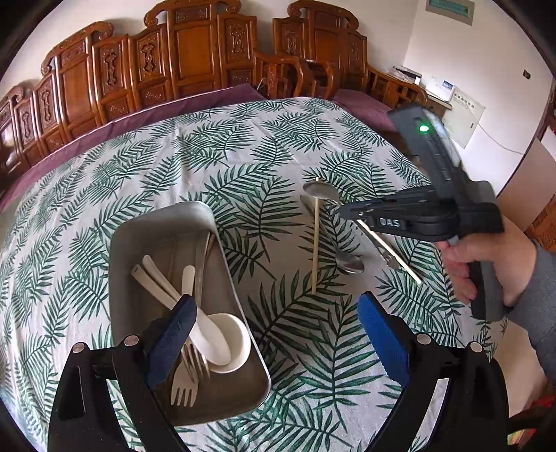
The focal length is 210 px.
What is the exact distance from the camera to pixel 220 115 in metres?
0.476

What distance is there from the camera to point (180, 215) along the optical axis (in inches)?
8.79

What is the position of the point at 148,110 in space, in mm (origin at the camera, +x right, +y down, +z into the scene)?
(-636, -619, 774)

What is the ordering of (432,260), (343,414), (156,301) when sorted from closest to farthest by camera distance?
(343,414), (156,301), (432,260)

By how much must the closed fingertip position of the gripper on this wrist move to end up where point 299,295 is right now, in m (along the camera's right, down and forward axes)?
(0.023, 0.029, 0.093)

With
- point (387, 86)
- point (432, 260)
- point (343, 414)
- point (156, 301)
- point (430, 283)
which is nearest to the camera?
point (343, 414)

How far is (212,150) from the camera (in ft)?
1.215

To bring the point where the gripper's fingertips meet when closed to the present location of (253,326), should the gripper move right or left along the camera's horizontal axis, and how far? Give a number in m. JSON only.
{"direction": "left", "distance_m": 0.024}

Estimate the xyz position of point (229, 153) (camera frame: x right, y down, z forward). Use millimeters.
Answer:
(-89, -153, 367)

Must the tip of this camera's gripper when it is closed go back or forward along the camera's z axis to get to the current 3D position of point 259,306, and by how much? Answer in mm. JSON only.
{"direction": "forward", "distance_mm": 83}

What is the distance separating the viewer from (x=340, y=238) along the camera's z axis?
0.273 metres

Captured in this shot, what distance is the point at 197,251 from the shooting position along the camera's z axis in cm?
24.1

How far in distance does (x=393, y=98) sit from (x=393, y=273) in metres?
1.316

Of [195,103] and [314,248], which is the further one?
[195,103]

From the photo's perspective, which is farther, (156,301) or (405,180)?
(405,180)

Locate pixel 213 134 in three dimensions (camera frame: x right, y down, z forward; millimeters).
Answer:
(-140, -223, 411)

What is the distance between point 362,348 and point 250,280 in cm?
14.4

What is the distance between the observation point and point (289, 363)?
181 mm

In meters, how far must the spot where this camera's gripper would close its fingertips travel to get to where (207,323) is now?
0.085

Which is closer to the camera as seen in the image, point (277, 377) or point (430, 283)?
point (277, 377)

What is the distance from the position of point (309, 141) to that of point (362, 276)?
304 mm

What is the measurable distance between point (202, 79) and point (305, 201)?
1.063m

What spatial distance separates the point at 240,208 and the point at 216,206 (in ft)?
0.116

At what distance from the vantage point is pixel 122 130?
2.179 feet

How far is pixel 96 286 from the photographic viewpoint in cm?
19.8

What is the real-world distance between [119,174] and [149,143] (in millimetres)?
111

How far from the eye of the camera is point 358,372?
0.576 ft
